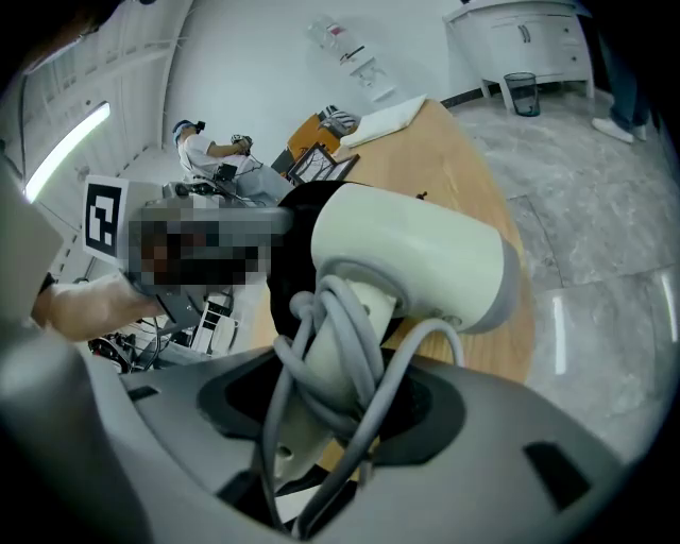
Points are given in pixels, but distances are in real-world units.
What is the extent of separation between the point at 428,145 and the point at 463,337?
0.32 meters

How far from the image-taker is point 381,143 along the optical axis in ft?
1.14

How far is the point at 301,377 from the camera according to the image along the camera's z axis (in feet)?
0.21

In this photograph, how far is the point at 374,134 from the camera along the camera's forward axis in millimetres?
376

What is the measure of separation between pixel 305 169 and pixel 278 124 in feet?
5.51

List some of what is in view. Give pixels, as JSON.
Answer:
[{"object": "barrel", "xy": [414, 255]}, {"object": "grey cord", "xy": [329, 351]}, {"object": "bag", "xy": [290, 265]}]

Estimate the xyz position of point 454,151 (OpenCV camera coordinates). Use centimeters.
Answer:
(18.7, -18.4, 17.7)

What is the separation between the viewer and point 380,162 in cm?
30.7

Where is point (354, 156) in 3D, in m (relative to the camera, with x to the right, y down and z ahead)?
(0.062, -0.325, 0.397)

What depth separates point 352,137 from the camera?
0.47 metres

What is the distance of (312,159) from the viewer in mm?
444

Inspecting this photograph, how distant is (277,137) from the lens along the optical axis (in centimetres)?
151.1

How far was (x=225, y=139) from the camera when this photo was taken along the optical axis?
1.51m
